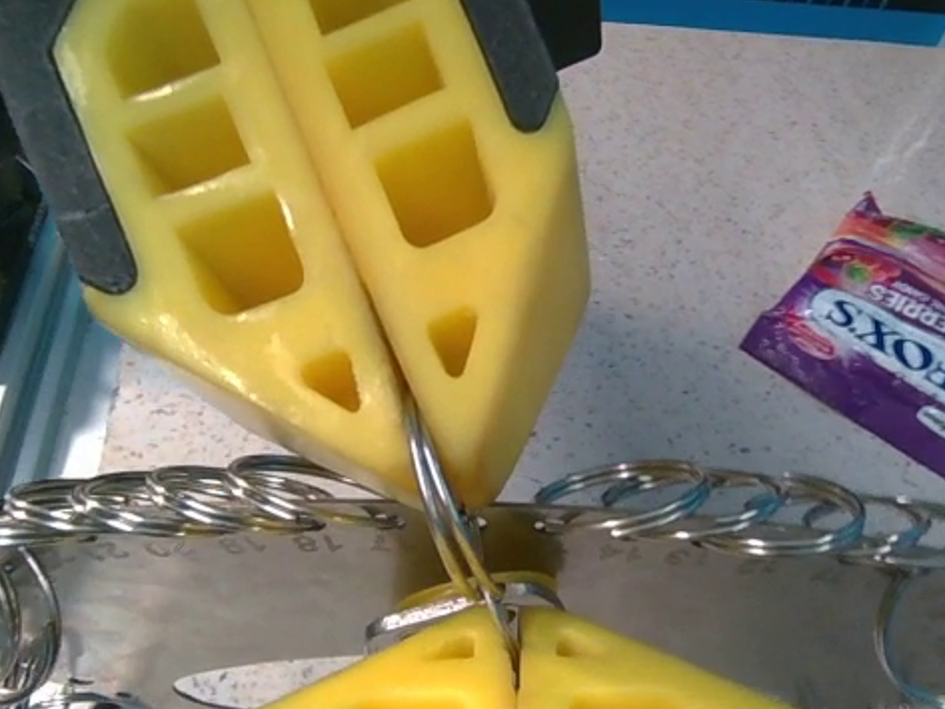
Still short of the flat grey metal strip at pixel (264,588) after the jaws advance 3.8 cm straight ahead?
No.

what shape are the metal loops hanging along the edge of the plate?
They're round rings.

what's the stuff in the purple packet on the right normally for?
Eating as candy

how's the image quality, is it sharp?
A bit soft and grainy, but readable

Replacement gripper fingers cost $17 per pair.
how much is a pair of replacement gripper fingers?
$17

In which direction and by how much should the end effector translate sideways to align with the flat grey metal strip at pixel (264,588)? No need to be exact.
Approximately 4 cm to the left.

